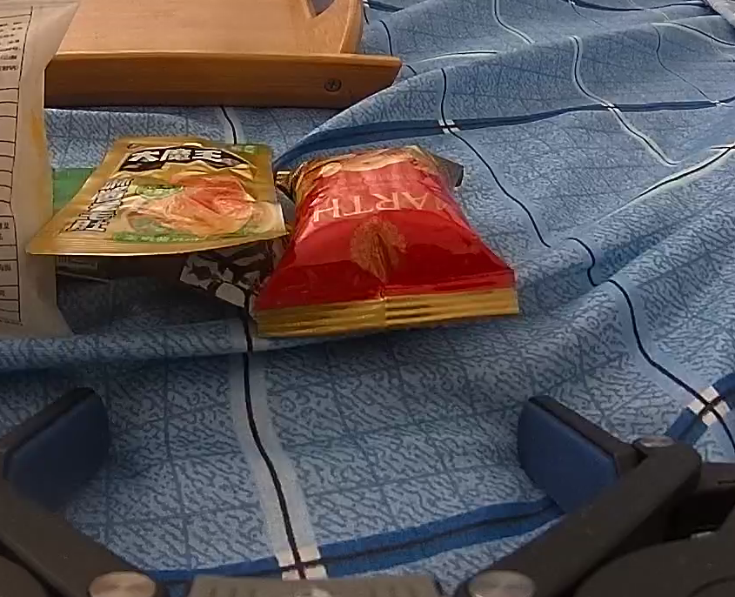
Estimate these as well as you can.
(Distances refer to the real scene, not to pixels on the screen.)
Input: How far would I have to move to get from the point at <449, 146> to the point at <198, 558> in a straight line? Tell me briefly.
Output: Around 8.2in.
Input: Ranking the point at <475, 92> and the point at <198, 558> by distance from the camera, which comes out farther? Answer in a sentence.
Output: The point at <475, 92> is further.
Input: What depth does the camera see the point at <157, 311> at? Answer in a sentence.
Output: That's 6.7in.
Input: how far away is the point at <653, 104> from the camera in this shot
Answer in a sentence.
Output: I'd say 13.8in.
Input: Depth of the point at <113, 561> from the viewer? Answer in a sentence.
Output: It's 2.4in away.
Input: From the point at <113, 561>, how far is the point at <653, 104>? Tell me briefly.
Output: Looks like 14.9in.
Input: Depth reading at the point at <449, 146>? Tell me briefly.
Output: Somewhere near 10.9in.
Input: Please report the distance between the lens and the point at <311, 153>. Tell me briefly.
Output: Somewhere near 10.2in.
